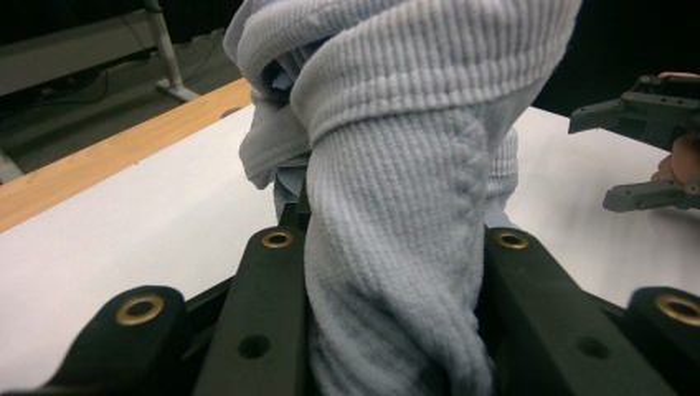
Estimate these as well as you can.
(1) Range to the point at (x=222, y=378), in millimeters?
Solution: roughly 48 mm
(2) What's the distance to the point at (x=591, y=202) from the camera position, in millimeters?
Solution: roughly 363 mm
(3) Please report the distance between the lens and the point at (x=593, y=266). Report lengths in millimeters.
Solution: roughly 306 mm
